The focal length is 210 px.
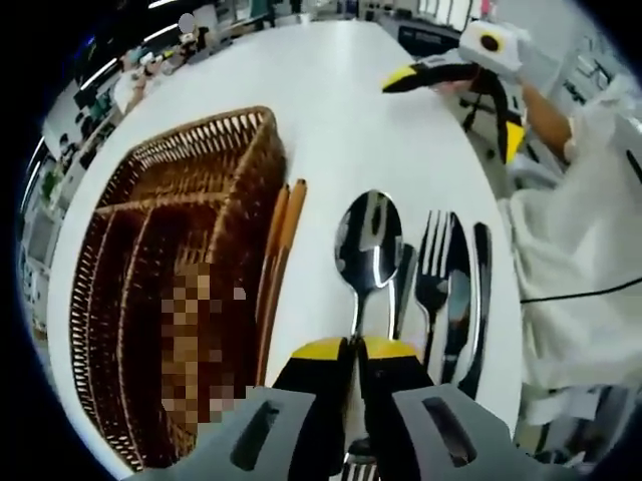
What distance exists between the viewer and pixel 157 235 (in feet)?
0.394

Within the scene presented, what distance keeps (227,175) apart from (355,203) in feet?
0.418

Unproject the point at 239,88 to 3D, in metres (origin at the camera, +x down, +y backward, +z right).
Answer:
(-0.286, -0.270, -0.183)

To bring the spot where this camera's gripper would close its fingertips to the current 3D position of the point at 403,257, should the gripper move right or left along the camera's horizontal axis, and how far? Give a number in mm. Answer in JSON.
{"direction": "right", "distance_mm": 47}

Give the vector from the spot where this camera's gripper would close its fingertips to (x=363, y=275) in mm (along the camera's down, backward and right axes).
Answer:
(-33, -10, 17)

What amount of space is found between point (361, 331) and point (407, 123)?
221 mm

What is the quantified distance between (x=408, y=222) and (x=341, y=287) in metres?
0.070

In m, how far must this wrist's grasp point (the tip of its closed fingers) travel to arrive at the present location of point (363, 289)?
0.031

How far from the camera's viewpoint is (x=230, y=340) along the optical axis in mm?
98

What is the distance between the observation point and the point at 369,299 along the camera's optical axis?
0.436ft

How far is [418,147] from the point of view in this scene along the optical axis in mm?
190

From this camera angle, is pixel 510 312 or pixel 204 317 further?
pixel 510 312

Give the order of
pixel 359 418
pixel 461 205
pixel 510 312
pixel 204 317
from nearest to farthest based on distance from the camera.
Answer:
pixel 204 317 → pixel 359 418 → pixel 510 312 → pixel 461 205

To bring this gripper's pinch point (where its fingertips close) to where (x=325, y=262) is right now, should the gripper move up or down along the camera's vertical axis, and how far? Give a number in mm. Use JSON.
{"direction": "up", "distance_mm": 40}

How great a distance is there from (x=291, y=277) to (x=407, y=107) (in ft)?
0.819

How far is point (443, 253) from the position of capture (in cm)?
14.5

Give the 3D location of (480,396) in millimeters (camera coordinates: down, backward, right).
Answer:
(109, -100, 102)

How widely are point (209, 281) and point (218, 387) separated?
0.057m

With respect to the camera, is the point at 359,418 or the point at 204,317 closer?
the point at 204,317

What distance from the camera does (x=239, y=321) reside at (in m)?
0.110

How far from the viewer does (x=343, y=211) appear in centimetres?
15.9

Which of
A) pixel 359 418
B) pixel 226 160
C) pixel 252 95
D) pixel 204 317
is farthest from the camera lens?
pixel 252 95

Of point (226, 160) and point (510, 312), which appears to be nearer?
point (510, 312)

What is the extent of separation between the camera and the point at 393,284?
0.136 meters

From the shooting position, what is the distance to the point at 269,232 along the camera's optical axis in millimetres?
146

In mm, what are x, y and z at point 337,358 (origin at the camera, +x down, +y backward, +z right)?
(48, -83, -1)

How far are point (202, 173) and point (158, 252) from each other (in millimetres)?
99
